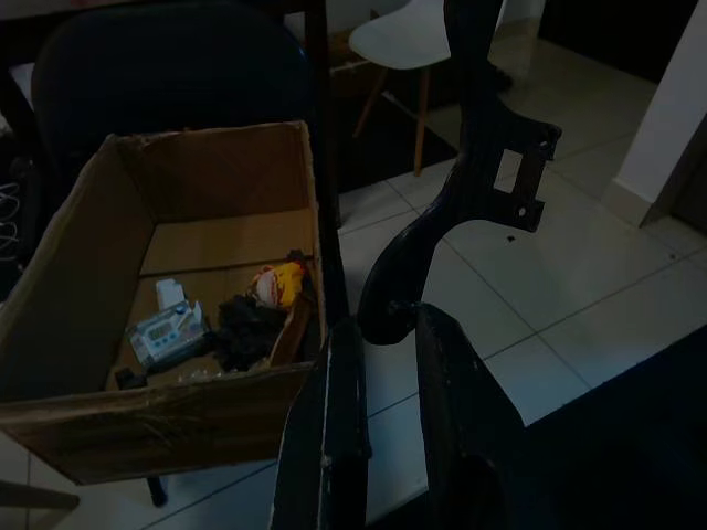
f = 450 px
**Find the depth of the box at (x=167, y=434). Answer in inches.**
Depth: 16.2 in.

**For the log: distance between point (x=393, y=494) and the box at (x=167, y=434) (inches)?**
Somewhere around 22.0 in.

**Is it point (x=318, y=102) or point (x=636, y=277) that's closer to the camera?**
Point (x=318, y=102), by the look of it.

